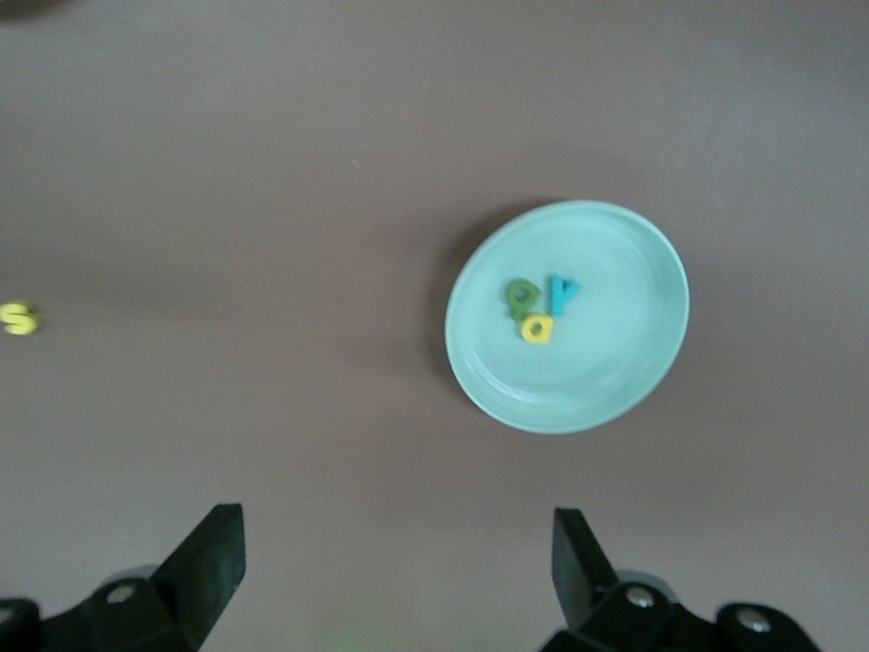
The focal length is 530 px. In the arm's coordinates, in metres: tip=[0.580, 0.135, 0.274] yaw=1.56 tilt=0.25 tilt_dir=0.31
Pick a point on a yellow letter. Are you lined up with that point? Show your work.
Yellow letter: pixel (538, 328)
Spot straight below the gripper: (393, 286)
Error right in the picture ≈ 0.119 m
Error up in the picture ≈ -0.040 m
Picture right, in the arm's axes = (cos(yaw), sin(yaw)) = (cos(1.56), sin(1.56)) = (0.011, 1.000)
Picture up, in the arm's axes = (-sin(yaw), cos(yaw)) = (-1.000, 0.011)
Move = error right × picture right + error up × picture up = 0.119 × (0.011, 1.000) + (-0.040) × (-1.000, 0.011) = (0.041, 0.119) m
New position = tip + move = (0.580, 0.135) + (0.041, 0.119) = (0.621, 0.254) m
Length of the move = √(0.041² + 0.119²) = 0.126 m
Lined up (within 0.02 m)? 0.126 ≥ 0.02, so no
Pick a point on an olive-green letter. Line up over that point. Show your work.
Olive-green letter: pixel (522, 292)
Spot straight below the gripper: (393, 286)
Error right in the picture ≈ 0.104 m
Error up in the picture ≈ -0.008 m
Picture right, in the arm's axes = (cos(yaw), sin(yaw)) = (cos(1.56), sin(1.56)) = (0.011, 1.000)
Picture up, in the arm's axes = (-sin(yaw), cos(yaw)) = (-1.000, 0.011)
Move = error right × picture right + error up × picture up = 0.104 × (0.011, 1.000) + (-0.008) × (-1.000, 0.011) = (0.009, 0.104) m
New position = tip + move = (0.580, 0.135) + (0.009, 0.104) = (0.589, 0.239) m
Length of the move = √(0.009² + 0.104²) = 0.104 m
Lined up to begin with (within 0.02 m)? 0.104 ≥ 0.02, so no
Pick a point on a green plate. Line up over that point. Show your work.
Green plate: pixel (611, 370)
Spot straight below the gripper: (393, 286)
Error right in the picture ≈ 0.189 m
Error up in the picture ≈ -0.082 m
Picture right, in the arm's axes = (cos(yaw), sin(yaw)) = (cos(1.56), sin(1.56)) = (0.011, 1.000)
Picture up, in the arm's axes = (-sin(yaw), cos(yaw)) = (-1.000, 0.011)
Move = error right × picture right + error up × picture up = 0.189 × (0.011, 1.000) + (-0.082) × (-1.000, 0.011) = (0.084, 0.188) m
New position = tip + move = (0.580, 0.135) + (0.084, 0.188) = (0.664, 0.323) m
Length of the move = √(0.084² + 0.188²) = 0.206 m
Lined up to begin with (within 0.02 m)? 0.206 ≥ 0.02, so no
